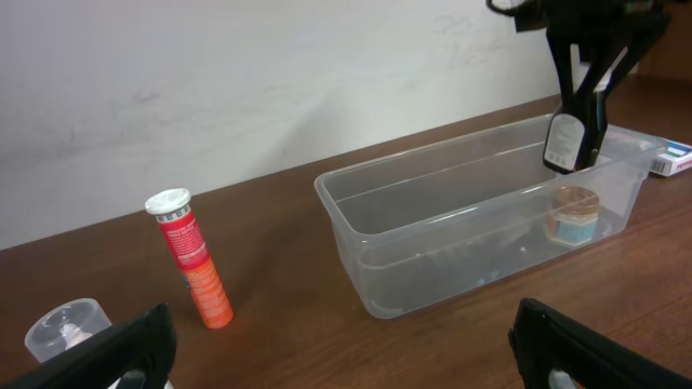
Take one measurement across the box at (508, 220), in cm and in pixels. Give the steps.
Physical span ≈ 15.7 cm
Endpoints: (479, 132), (524, 269)
Span in the image = √((524 - 479)² + (269 - 132)²) = 144 px
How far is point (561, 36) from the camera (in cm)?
30.8
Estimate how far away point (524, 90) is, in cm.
80.4
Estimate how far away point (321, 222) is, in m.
0.475
